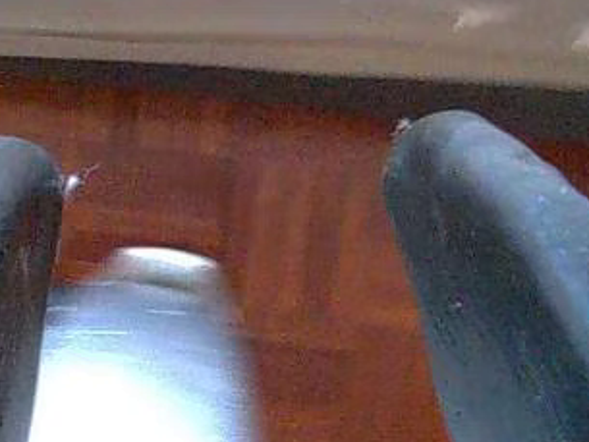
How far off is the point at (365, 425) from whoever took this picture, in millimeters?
722 millimeters
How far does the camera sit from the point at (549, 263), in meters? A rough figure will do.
0.07 meters
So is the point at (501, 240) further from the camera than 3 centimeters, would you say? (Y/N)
Y
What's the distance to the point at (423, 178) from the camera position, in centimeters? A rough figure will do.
9 centimeters
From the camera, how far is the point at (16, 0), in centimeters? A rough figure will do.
34 centimeters
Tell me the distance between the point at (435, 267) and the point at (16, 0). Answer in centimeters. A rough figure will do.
30 centimeters
